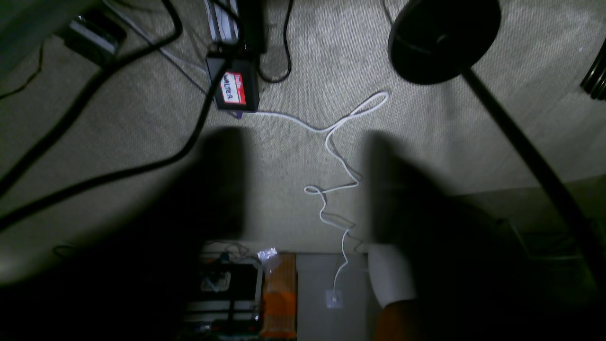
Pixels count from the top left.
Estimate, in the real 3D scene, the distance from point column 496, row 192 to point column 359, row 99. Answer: about 29.9 inches
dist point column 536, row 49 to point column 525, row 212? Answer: about 34.8 inches
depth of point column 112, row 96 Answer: about 26.4 inches
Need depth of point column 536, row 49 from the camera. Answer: about 22.6 inches
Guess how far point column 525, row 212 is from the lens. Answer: about 45.6 inches
